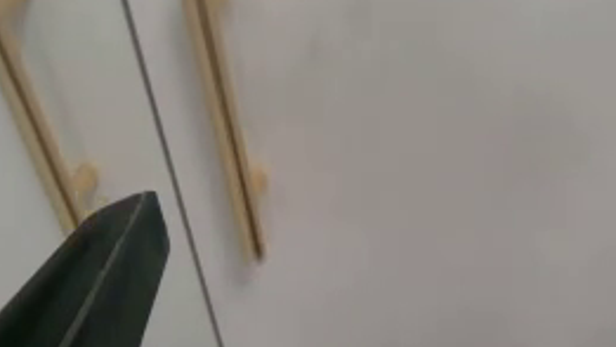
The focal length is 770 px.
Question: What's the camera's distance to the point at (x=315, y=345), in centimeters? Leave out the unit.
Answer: 43.8

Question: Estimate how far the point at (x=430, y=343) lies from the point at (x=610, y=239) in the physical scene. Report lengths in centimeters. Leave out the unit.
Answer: 12.1

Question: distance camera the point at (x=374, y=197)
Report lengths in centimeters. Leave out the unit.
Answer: 36.0

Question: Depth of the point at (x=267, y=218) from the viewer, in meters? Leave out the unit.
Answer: 0.378

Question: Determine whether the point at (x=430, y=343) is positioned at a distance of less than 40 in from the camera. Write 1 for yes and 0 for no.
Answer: 1

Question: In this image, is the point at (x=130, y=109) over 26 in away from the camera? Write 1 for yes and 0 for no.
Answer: 0

